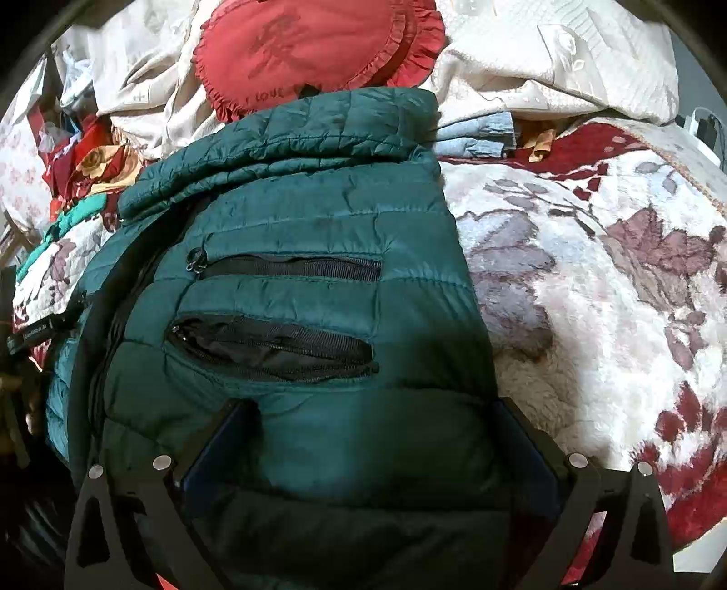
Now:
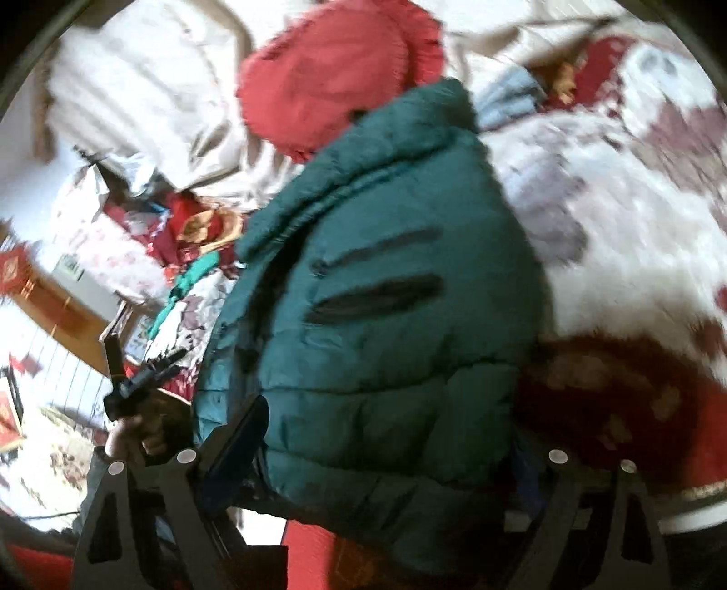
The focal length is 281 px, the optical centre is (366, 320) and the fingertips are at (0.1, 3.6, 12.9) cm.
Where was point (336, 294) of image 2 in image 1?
[209, 314]
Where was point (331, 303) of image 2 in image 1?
[200, 326]
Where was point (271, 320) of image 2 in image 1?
[125, 315]
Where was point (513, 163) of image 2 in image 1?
[471, 206]
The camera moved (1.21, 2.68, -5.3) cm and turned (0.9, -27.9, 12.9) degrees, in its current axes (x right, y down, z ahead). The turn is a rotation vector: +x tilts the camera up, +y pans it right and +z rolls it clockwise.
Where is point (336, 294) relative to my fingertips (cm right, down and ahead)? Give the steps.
Match in image 1: (209, 314)
Lens distortion: large, but it has little effect on this depth
Without the rotation = (209, 314) rotated by (-0.9, 27.9, -12.9) degrees = (361, 335)
Disparity in y = 335 - 294 = 41 px
Pixels from centre = 335 - 320 = 15 px
Depth = (focal length × move down - pixels from centre × move ahead) / disparity = (281 × 2.68 - 15 × (-5.3)) / 41 = (753.08 - (-79.5)) / 41 = 832.58 / 41 = 20.3 cm
Right of the camera = (x - centre x) × depth / focal length = (336 - 366) × 20.3 / 281 = -2.2 cm
Down from the camera = (y - centre y) × depth / focal length = (294 - 320) × 20.3 / 281 = -1.9 cm
From the fingertips = (right, down, depth) - fingertips = (-2.2, -1.9, 20.3) - (0.1, 3.6, 12.9) = (-2.3, -5.5, 7.4) cm
Between the fingers? no
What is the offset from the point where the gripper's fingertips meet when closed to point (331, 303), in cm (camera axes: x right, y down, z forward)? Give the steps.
Match in image 1: (200, 326)
Lens distortion: large, but it has little effect on this depth
Without the rotation = (200, 326) rotated by (-0.9, 27.9, -12.9) degrees = (357, 347)
Disparity in y = 347 - 303 = 44 px
Pixels from centre = 347 - 320 = 27 px
Depth = (focal length × move down - pixels from centre × move ahead) / disparity = (281 × 2.68 - 27 × (-5.3)) / 44 = (753.08 - (-143.1)) / 44 = 896.18 / 44 = 20.4 cm
Right of the camera = (x - centre x) × depth / focal length = (331 - 366) × 20.4 / 281 = -2.5 cm
Down from the camera = (y - centre y) × depth / focal length = (303 - 320) × 20.4 / 281 = -1.2 cm
From the fingertips = (right, down, depth) - fingertips = (-2.5, -1.2, 20.4) - (0.1, 3.6, 12.9) = (-2.6, -4.8, 7.5) cm
Between the fingers? no
